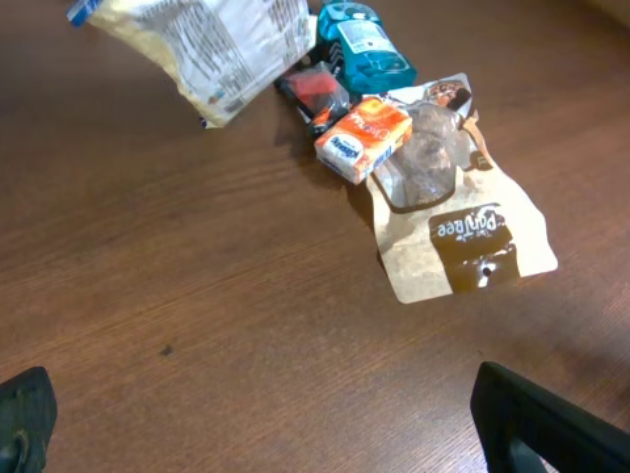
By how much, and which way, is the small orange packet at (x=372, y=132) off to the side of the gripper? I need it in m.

Right: 0.094 m

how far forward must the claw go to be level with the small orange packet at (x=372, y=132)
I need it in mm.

307 mm

